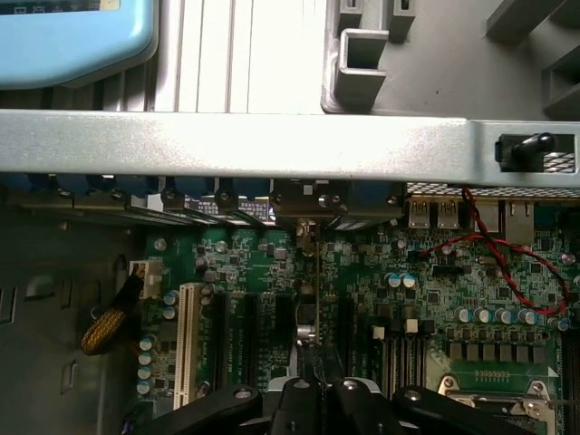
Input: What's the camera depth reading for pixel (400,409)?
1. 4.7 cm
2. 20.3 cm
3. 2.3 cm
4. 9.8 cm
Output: 4
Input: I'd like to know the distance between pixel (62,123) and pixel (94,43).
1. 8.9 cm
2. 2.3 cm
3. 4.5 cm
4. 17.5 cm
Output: 4
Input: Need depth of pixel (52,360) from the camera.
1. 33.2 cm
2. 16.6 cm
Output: 2
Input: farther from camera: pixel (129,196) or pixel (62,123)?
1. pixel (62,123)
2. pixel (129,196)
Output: 2
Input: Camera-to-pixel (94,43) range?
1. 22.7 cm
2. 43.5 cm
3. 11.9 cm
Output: 1
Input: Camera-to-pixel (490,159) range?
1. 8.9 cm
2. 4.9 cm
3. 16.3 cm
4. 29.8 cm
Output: 1
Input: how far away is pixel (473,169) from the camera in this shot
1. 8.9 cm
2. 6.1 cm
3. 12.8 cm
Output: 1
